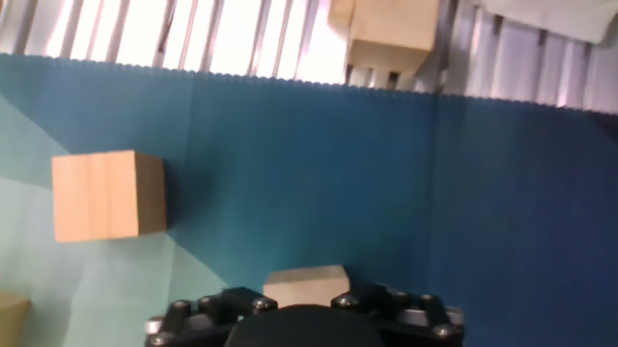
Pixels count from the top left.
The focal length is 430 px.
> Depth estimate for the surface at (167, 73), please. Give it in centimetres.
37.2 cm
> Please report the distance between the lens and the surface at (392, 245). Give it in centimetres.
36.0 cm
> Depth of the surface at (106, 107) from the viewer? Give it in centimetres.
36.9 cm
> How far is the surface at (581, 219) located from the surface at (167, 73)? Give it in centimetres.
36.8 cm
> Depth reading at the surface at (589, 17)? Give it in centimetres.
36.7 cm
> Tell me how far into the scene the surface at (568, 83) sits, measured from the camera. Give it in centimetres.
37.5 cm
